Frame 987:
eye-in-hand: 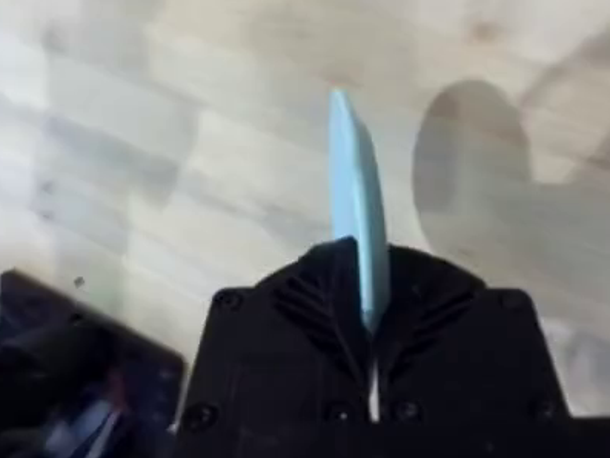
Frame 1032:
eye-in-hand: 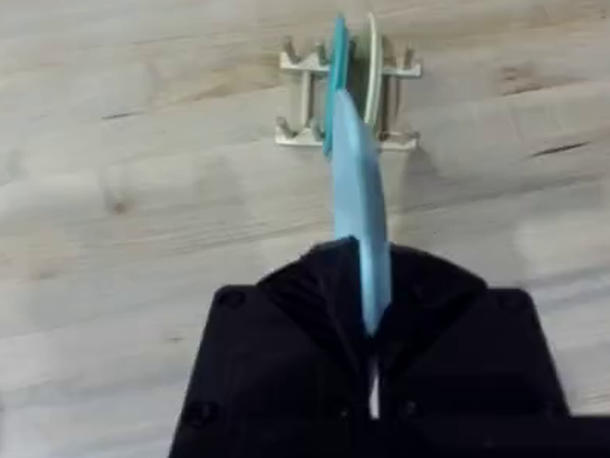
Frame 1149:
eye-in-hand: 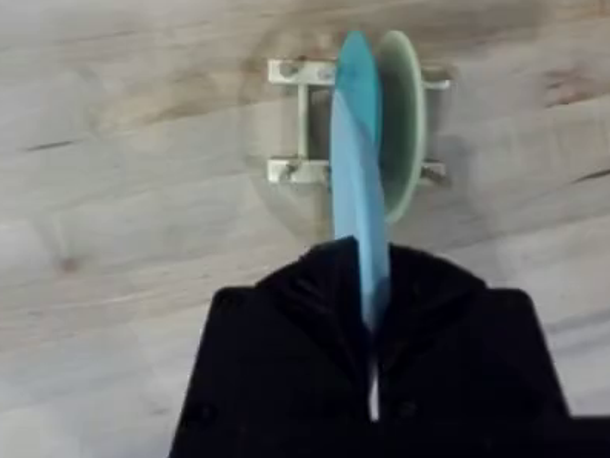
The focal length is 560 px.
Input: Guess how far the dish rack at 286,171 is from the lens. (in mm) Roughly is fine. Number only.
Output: 397
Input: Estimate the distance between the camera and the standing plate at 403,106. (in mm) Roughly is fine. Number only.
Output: 303
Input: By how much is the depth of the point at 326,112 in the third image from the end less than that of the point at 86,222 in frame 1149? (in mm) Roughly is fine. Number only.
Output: 57
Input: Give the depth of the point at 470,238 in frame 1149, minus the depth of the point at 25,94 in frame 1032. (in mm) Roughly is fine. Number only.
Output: -127
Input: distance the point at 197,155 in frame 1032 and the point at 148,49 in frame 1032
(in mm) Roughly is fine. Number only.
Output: 110
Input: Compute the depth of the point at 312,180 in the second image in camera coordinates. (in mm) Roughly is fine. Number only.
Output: 515
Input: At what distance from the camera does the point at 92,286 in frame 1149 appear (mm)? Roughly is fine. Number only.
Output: 427
